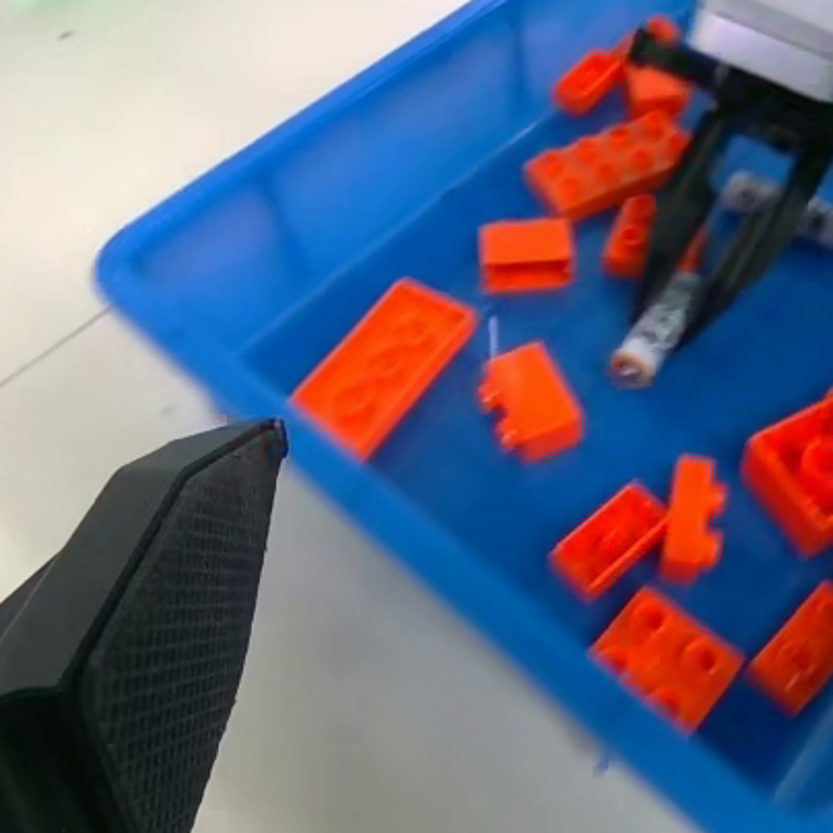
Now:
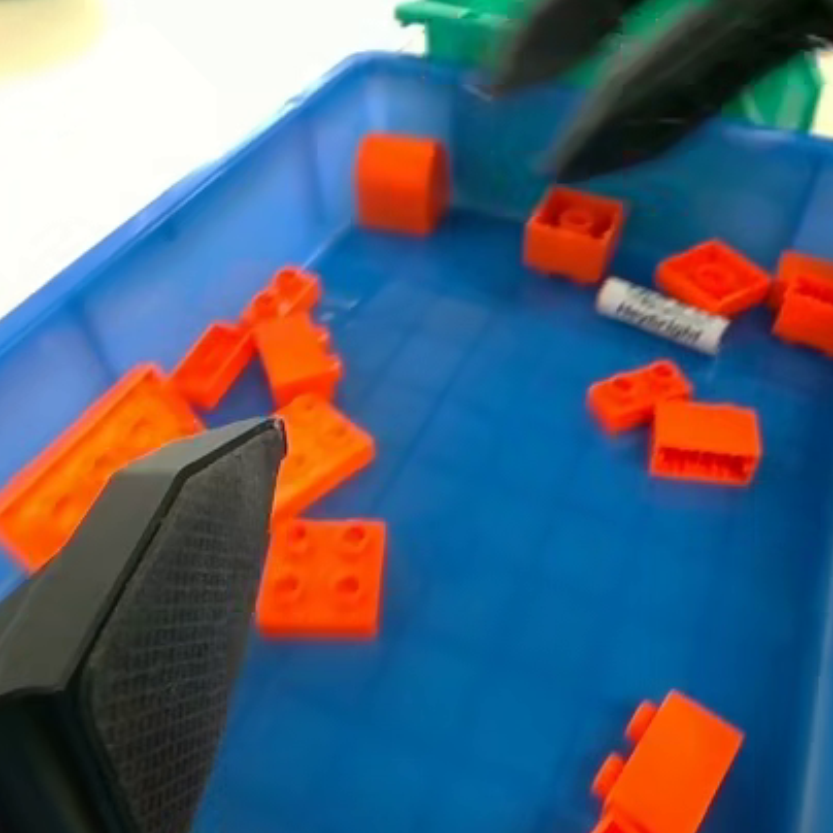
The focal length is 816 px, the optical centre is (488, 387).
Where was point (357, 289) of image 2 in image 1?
hidden
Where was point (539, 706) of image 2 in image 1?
[794, 349]
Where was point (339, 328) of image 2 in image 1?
hidden
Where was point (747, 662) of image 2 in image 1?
out of view
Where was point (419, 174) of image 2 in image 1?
out of view
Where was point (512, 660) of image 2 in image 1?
[780, 318]
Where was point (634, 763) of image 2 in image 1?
out of view
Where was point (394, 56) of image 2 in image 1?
out of view
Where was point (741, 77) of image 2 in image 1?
out of view
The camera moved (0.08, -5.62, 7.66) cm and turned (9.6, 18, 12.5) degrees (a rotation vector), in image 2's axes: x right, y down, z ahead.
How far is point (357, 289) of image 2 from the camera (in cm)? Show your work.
In image 1: hidden, so can't triangulate
Depth by eye ≈ 30.2 cm
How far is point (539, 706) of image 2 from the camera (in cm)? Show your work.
In image 1: (794, 349)
Lens distortion: small
Corrected for the turn = (794, 349) rotated by (-9.6, -18, -12.5) degrees = (526, 450)
Shift in y = 450 - 706 = -256 px
Pixels from centre = 450 - 387 = 63 px
Depth = (focal length · move down - pixels from centre · move ahead) / shift = (816 · (-5.62) - 63 · 7.66) / (-256) = (-4585.92 - 482.58) / (-256) = -5068.5 / (-256) = 19.8 cm
